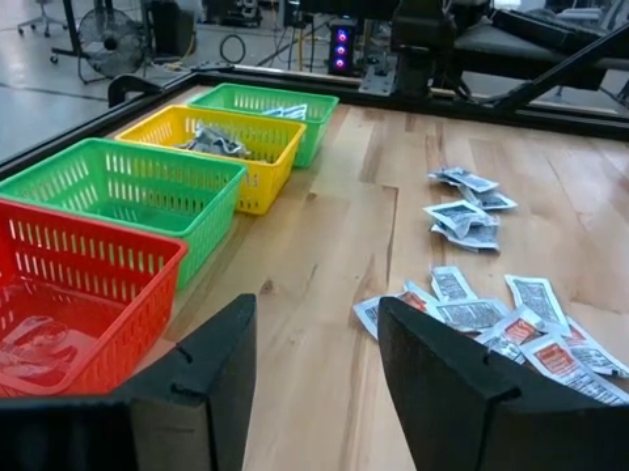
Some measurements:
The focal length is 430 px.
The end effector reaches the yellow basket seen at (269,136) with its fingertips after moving 0.027 meters to the left, 0.001 meters up and 0.399 meters forward.
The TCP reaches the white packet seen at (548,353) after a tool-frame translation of 0.163 meters to the right, 0.108 meters down and 0.136 meters forward.
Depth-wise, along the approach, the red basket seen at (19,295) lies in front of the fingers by 0.171 meters.
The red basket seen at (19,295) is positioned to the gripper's left.
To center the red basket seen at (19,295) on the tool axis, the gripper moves 0.199 meters to the left and 0.083 meters down.
